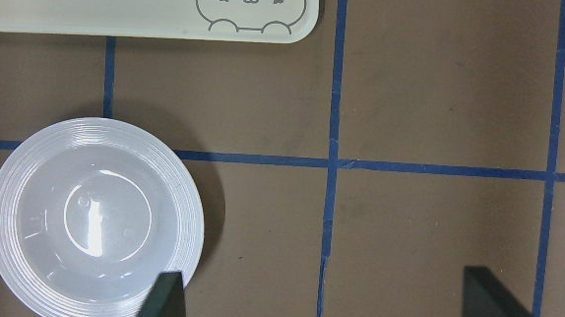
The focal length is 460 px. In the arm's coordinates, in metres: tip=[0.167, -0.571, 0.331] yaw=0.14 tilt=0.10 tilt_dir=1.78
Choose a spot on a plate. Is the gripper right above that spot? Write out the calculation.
Plate: at (94, 212)
Going straight down, the gripper lands at: (301, 169)
Gap right in the image ≈ -0.224 m
Gap up in the image ≈ -0.042 m
Image right, in the arm's axes = (cos(yaw), sin(yaw)) = (cos(0.14), sin(0.14)) = (0.990, 0.140)
Image up, in the arm's axes = (-sin(yaw), cos(yaw)) = (-0.140, 0.990)
Move = gap right × image right + gap up × image up = -0.224 × (0.990, 0.140) + (-0.042) × (-0.140, 0.990) = (-0.216, -0.073) m
Target = tip + move = (0.167, -0.571) + (-0.216, -0.073) = (-0.049, -0.644) m
Length of the move = √((-0.216)² + (-0.073)²) = 0.228 m
Lined up (within 0.02 m)? 0.228 ≥ 0.02, so no
